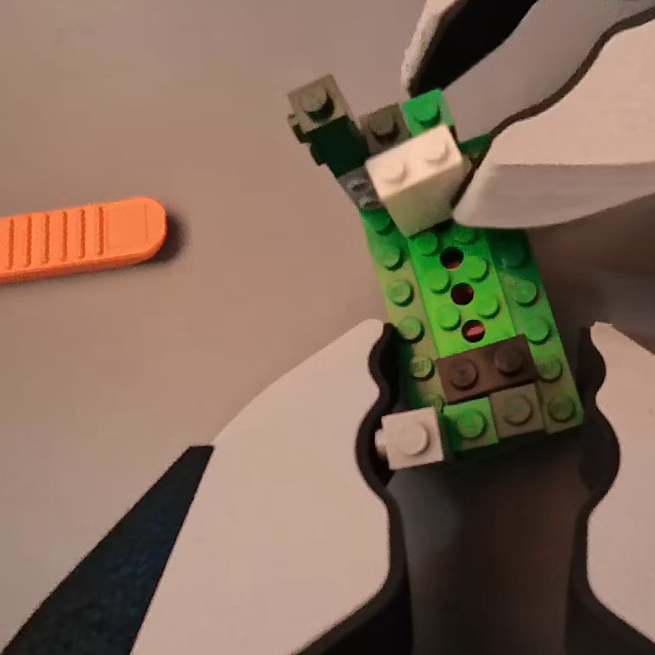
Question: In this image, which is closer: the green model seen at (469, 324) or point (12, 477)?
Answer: green model seen at (469, 324)

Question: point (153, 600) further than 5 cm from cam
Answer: Yes.

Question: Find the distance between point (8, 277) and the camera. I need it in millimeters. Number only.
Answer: 182

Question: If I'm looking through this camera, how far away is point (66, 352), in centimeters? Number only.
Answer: 17.7

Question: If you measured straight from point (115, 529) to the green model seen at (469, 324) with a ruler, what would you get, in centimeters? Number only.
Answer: 6.9

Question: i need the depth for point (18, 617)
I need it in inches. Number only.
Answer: 6.4

